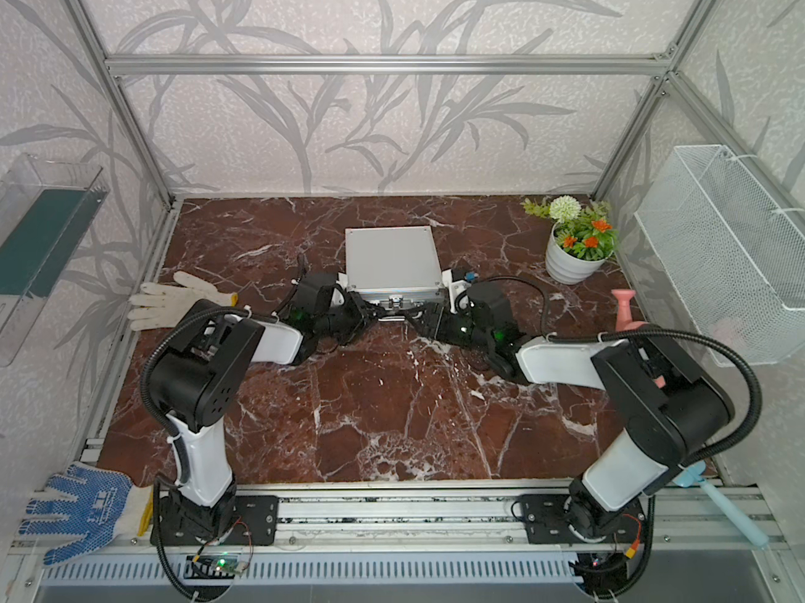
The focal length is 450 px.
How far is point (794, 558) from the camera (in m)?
0.722
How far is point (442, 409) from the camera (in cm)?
87.3
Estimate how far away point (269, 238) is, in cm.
114.6
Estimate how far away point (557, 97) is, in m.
1.057
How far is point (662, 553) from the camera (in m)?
0.729
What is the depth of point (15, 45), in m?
0.747
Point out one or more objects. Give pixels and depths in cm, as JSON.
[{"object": "blue dotted work glove", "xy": [91, 505], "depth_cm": 76.5}, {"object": "white wire mesh basket", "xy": [768, 303], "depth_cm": 61.9}, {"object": "green circuit board", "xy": [229, 564], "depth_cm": 71.2}, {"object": "potted artificial flower plant", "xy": [581, 238], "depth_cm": 94.6}]
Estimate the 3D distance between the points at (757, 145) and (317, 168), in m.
0.911
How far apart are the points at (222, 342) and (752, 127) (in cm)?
94.2
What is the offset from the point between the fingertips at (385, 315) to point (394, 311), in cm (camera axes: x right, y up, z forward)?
2.0, 0.4, 3.2
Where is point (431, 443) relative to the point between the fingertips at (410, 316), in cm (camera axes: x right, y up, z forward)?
3.0, -21.8, -8.8
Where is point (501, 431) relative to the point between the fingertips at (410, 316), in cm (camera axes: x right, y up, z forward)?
16.3, -20.1, -7.6
